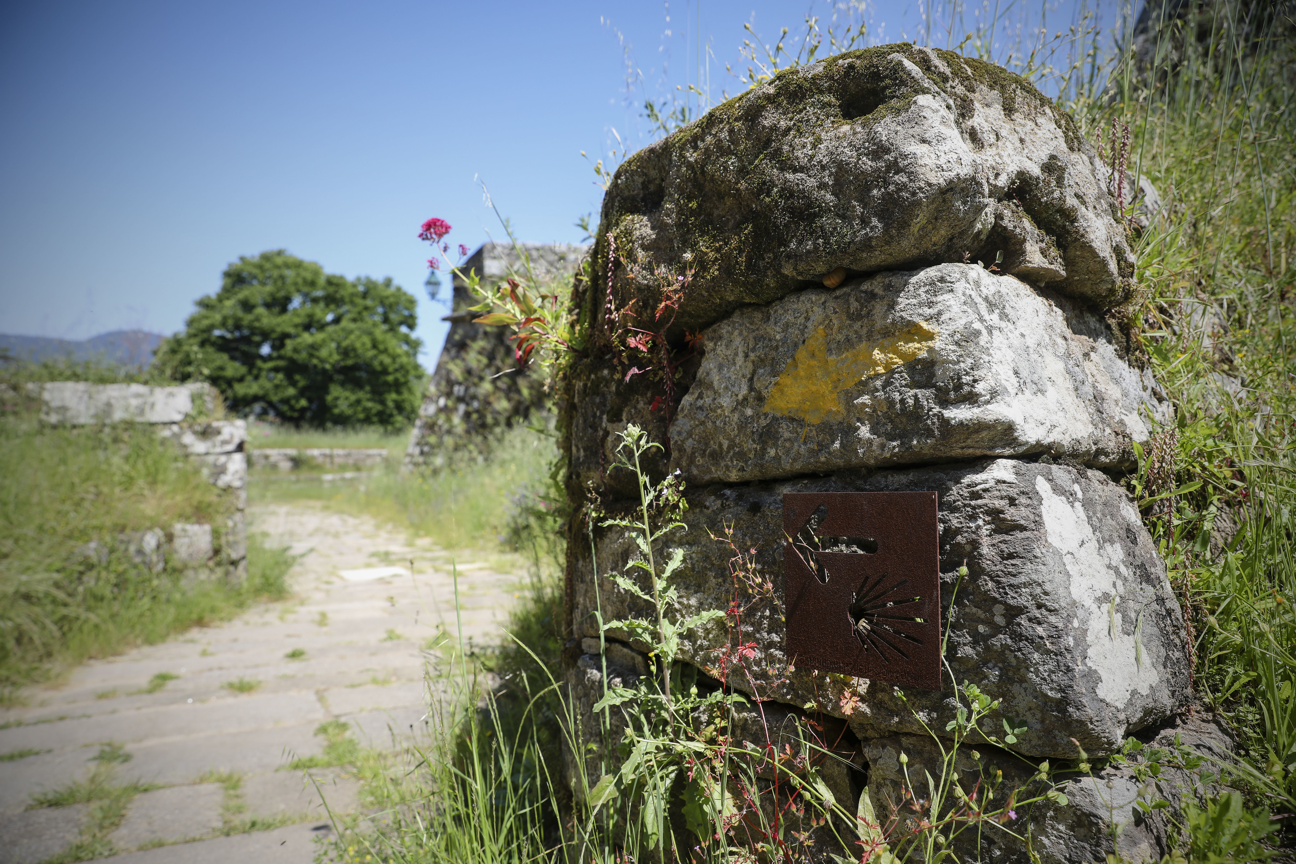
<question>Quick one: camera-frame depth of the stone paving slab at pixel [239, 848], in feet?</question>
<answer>6.5ft</answer>
